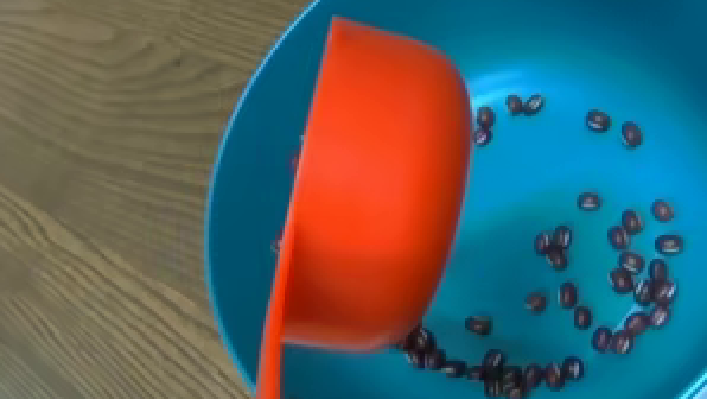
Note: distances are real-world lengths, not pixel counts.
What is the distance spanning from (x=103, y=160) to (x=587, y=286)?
0.998ft

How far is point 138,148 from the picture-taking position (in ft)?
1.438

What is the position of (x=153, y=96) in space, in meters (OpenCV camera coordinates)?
(-0.118, -0.060, 0.448)

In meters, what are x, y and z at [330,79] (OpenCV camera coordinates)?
(-0.004, -0.021, 0.140)

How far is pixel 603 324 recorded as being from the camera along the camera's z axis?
0.244 meters

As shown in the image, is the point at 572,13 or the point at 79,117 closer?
the point at 572,13

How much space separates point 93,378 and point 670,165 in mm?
296

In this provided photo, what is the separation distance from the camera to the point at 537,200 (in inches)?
10.52

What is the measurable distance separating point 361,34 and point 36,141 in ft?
1.305

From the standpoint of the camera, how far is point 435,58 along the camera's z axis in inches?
6.06

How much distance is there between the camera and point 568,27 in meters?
0.266

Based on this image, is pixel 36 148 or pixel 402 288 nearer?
pixel 402 288

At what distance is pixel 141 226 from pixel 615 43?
26.3cm

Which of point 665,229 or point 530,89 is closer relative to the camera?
point 665,229

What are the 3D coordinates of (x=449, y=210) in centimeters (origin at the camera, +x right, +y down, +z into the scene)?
(1.7, 0.2, 14.1)

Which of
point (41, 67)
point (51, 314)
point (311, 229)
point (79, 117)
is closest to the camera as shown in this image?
point (311, 229)

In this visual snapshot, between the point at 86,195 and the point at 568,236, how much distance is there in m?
0.298

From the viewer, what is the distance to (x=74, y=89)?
1.600 feet

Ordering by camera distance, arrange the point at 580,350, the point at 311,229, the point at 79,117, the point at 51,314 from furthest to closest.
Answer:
the point at 79,117, the point at 51,314, the point at 580,350, the point at 311,229

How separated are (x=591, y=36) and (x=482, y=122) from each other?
4.6 centimetres

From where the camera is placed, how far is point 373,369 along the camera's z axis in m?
0.265

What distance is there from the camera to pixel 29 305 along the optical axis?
43.9 cm

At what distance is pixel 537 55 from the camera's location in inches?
10.91
